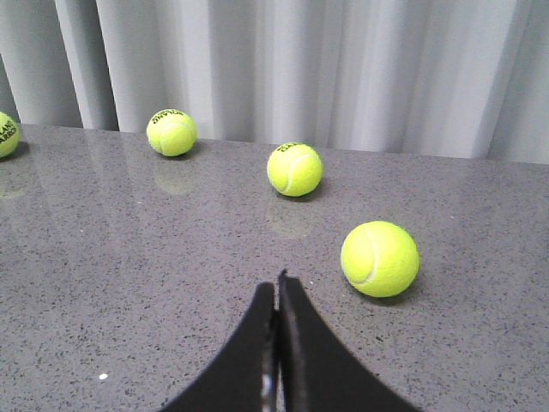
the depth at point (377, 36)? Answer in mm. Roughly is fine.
577
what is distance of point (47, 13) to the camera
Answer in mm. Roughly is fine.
649
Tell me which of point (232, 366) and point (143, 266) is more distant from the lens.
point (143, 266)
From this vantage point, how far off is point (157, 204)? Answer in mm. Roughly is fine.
508
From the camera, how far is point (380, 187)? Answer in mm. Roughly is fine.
552
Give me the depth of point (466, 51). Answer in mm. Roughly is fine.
582
